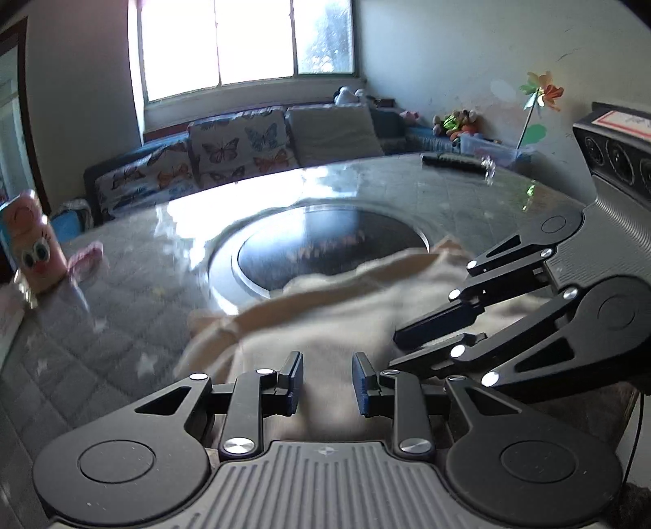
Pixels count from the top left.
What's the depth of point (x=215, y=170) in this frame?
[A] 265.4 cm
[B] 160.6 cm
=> [B]
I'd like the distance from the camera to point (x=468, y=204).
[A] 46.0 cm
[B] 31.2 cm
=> [A]
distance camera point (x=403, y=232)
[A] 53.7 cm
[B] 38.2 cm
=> [B]
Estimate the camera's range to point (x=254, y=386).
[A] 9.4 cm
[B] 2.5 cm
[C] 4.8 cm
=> [A]
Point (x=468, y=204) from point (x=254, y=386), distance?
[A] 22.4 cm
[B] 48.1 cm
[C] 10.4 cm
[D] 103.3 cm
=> [B]
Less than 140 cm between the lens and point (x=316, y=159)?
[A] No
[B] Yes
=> [A]
